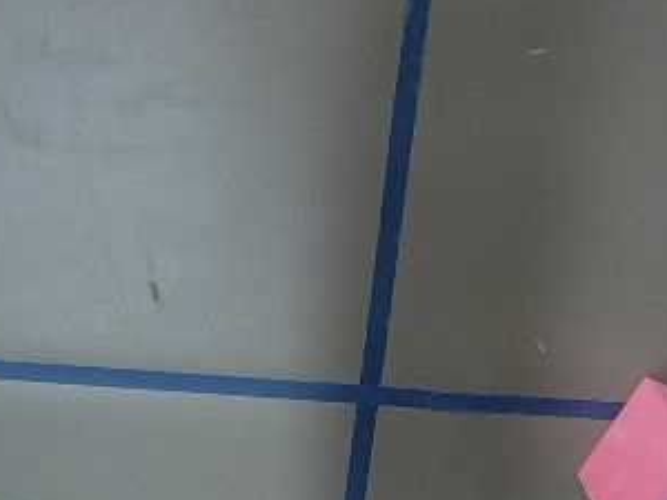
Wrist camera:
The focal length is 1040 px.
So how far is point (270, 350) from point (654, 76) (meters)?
0.204 meters
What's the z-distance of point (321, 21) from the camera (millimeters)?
428 millimeters
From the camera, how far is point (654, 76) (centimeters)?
44.2 centimeters
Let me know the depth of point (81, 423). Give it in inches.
19.2 inches
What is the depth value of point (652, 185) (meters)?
0.459 meters
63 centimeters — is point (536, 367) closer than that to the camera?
yep
